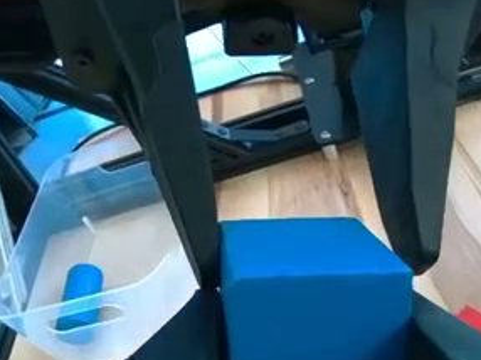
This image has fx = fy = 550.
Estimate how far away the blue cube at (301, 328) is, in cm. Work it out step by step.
Real size ≈ 2.9 cm
Endpoints: (226, 328), (407, 328)
Size in the image = 407 - 226 = 181 px
Distance from the camera = focal length × real size / size in the image = 550 × 2.9 / 181 = 8.8 cm
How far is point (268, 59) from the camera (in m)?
0.689
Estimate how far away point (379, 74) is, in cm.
11.3
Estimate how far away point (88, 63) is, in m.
0.122
